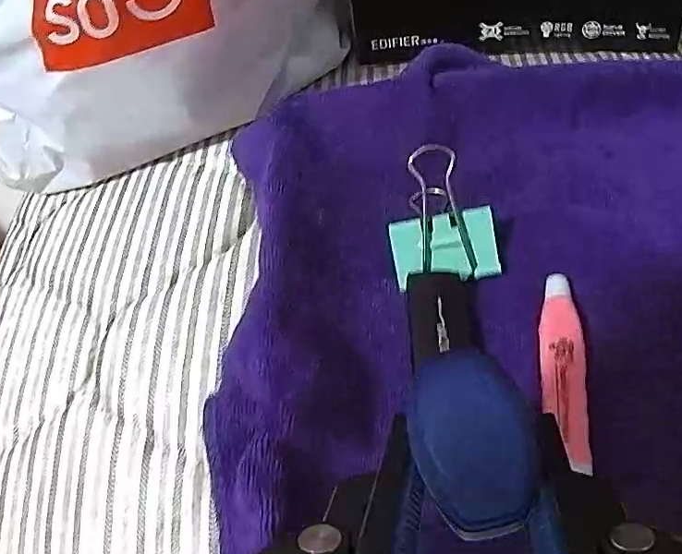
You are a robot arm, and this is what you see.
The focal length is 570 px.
- Depth of the point at (216, 149) from the viewer (m)?
= 0.313
- The point at (240, 51) or the point at (630, 501): which one is farther away from the camera?
= point at (240, 51)
- Check whether the distance from the camera to the point at (171, 386) is below 0.4 m. Write 1 for yes and 0 for no.
= 1
